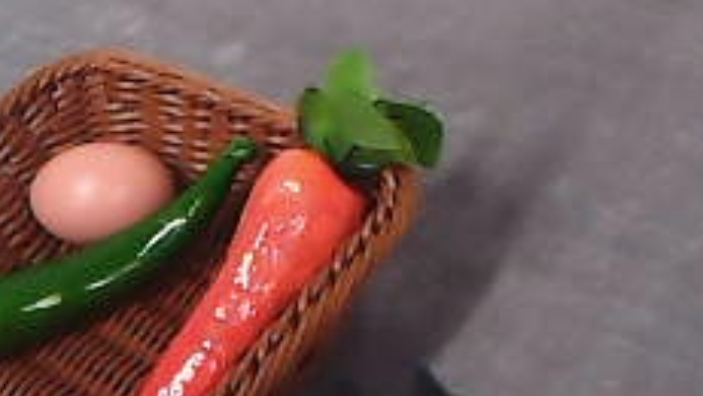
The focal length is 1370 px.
> Could you tell me the width of the pinkish-tan egg?
From the image, the width of the pinkish-tan egg is estimated at 52 millimeters.
